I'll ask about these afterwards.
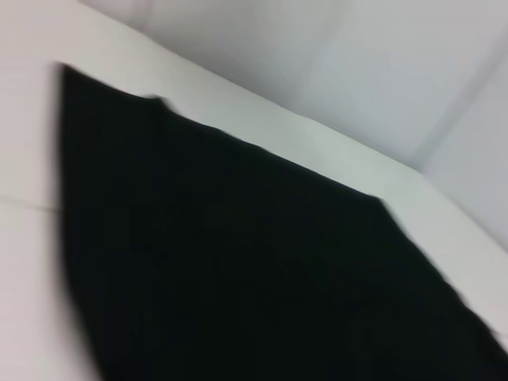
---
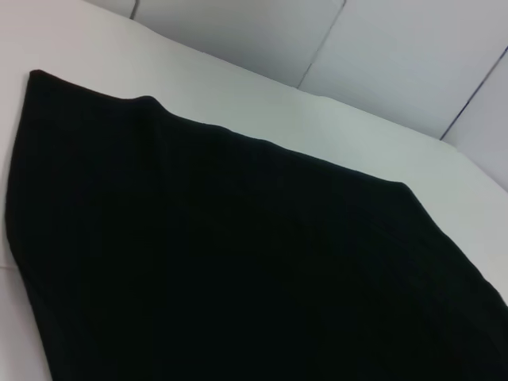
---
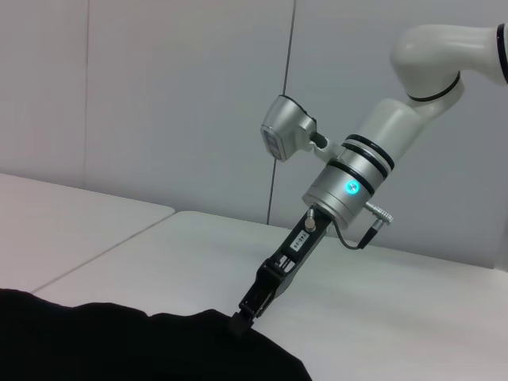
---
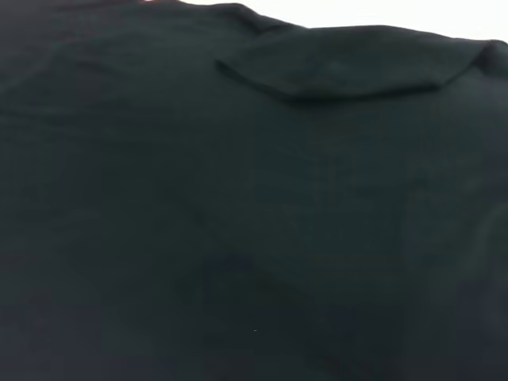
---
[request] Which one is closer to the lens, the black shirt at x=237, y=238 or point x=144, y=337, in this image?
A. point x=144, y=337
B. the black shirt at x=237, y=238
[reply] A.
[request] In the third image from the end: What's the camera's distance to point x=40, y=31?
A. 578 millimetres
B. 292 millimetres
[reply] A.
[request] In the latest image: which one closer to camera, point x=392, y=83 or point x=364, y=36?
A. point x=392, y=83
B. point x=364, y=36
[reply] A.
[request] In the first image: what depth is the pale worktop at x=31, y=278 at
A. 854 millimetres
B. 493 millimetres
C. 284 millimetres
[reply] C.
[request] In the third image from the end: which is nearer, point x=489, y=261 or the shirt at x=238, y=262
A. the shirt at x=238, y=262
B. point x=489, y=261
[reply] A.
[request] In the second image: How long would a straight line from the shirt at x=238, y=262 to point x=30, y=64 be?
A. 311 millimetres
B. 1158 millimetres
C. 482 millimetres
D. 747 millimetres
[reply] A.
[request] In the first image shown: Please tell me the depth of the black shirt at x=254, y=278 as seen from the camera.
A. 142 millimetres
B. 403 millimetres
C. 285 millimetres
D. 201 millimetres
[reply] B.
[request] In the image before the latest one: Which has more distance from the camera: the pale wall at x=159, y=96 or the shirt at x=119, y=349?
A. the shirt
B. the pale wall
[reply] B.
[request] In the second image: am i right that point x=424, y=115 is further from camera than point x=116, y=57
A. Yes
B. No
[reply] A.
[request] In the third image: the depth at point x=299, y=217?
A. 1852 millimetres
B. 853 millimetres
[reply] B.
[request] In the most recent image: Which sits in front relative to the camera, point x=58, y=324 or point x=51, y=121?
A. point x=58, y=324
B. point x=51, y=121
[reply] A.
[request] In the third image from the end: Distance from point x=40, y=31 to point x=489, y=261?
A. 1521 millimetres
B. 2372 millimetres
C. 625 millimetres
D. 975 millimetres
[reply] C.
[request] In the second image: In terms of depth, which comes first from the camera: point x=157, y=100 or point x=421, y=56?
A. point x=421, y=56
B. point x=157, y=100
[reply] B.
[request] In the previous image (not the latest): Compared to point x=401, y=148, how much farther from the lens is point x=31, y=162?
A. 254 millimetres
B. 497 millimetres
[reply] B.
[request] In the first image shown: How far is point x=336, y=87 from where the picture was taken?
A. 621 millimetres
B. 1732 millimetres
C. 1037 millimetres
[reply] C.
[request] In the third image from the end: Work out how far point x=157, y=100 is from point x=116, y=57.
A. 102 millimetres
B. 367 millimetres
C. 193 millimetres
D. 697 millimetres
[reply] A.
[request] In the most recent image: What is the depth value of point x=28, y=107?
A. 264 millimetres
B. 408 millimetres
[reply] B.
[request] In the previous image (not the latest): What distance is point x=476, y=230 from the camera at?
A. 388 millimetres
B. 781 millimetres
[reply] B.
